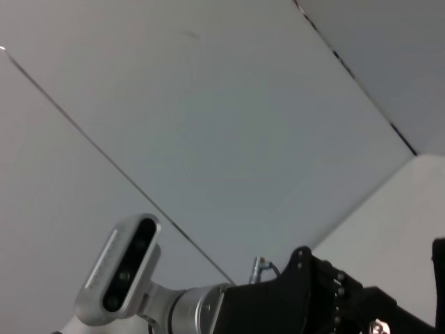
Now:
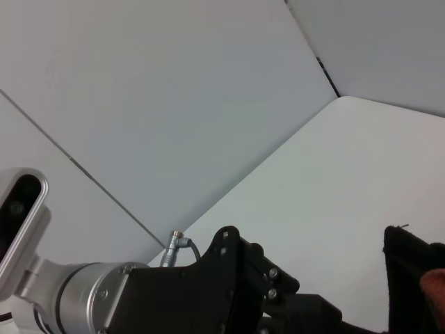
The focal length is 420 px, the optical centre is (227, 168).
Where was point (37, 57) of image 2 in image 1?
[145, 137]
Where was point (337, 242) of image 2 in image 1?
[424, 282]
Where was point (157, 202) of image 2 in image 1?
[247, 259]
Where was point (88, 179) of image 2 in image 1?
[186, 238]
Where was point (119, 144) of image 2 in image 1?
[211, 205]
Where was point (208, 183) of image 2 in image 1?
[294, 239]
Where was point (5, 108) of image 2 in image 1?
[120, 180]
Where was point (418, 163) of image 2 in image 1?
out of view
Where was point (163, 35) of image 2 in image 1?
[244, 109]
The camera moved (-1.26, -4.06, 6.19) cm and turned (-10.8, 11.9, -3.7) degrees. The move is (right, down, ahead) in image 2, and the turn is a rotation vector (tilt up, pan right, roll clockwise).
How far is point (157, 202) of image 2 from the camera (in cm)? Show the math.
Same point in image 1: (247, 259)
Lens distortion: small
With the camera's turn undone = (247, 259) rotated by (10.8, -11.9, 3.7) degrees = (156, 177)
Parallax in y = 177 - 202 = -25 px
Pixels from centre = 177 - 168 = 9 px
Depth = (focal length * move down - pixels from centre * move ahead) / parallax = (420 * (-4.06) - 9 * 6.19) / (-25) = (-1705.2 - 55.71) / (-25) = -1760.91 / (-25) = 70.4 cm
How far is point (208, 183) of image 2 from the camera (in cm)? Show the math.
Same point in image 1: (294, 239)
Lens distortion: small
With the camera's turn undone = (294, 239) rotated by (10.8, -11.9, 3.7) degrees = (204, 160)
Parallax in y = 160 - 183 = -23 px
Pixels from centre = 160 - 168 = -8 px
Depth = (focal length * move down - pixels from centre * move ahead) / parallax = (420 * (-4.06) - (-8) * 6.19) / (-23) = (-1705.2 - (-49.52)) / (-23) = -1655.68 / (-23) = 72.0 cm
